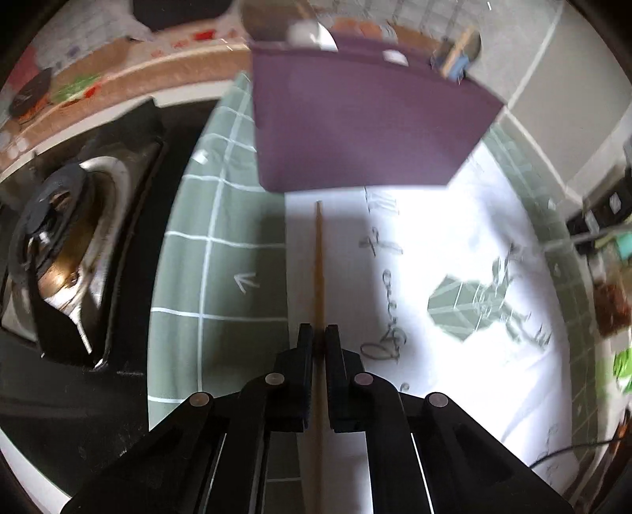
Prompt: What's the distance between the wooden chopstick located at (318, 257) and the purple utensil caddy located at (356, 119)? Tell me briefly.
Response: Best guess: 89 millimeters.

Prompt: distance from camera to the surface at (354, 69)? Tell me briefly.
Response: Somewhere near 90 millimeters.

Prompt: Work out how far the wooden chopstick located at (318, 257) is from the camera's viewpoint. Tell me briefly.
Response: 153 millimeters or so.

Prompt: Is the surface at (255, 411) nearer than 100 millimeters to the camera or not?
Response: Yes.

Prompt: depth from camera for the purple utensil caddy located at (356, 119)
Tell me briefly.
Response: About 121 millimeters.

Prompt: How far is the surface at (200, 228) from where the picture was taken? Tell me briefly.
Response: Somewhere near 138 millimeters.

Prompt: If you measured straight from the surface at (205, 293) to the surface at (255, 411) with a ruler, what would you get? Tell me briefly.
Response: 83 millimeters or so.

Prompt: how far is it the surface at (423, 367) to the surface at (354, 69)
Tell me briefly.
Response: Looks like 171 millimeters.

